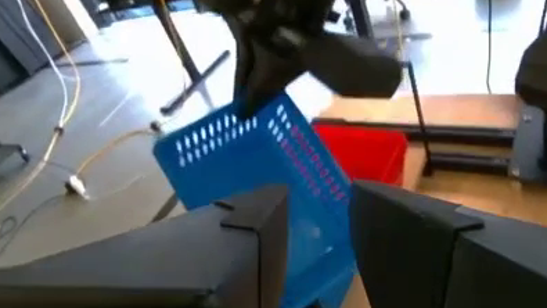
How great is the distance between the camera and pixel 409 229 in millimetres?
76

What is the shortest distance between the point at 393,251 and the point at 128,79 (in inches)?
135.38

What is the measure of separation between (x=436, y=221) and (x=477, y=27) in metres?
2.387

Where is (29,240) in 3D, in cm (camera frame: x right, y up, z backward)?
(-113.8, -40.1, -212.0)

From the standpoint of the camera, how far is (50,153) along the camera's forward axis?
2.775m

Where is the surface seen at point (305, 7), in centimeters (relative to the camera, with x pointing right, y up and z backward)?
(2.1, 9.8, -29.2)

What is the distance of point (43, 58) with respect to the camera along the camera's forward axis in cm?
399.6

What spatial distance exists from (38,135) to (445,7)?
269.2 cm

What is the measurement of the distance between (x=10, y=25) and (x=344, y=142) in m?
4.086

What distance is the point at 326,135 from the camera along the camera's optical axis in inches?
24.23

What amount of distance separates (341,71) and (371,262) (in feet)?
0.721

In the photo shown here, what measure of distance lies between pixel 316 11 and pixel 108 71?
3590 millimetres

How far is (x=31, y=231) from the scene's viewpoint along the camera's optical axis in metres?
2.189

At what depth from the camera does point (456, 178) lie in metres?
0.591

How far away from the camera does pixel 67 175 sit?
8.127 ft

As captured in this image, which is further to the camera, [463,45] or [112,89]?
[112,89]

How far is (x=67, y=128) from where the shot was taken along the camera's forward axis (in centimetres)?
299.9

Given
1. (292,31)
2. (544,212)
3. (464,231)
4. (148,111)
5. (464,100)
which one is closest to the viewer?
(464,231)

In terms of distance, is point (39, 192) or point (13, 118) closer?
point (39, 192)

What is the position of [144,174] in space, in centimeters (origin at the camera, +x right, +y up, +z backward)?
(-63.0, -9.5, -221.1)

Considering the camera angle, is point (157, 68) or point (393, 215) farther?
point (157, 68)

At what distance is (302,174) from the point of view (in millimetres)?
393

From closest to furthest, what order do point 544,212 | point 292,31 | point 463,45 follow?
point 292,31, point 544,212, point 463,45
